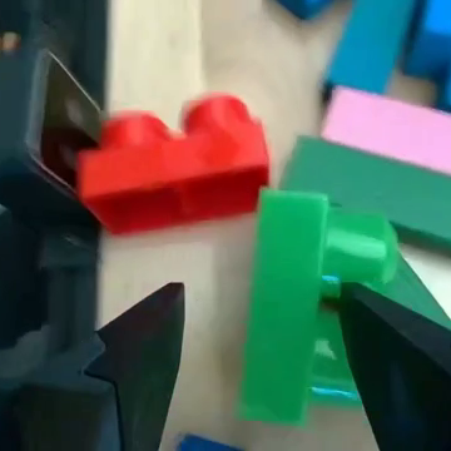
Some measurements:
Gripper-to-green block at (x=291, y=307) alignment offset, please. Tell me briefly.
Roughly 0.8 cm to the right and 0.3 cm down.
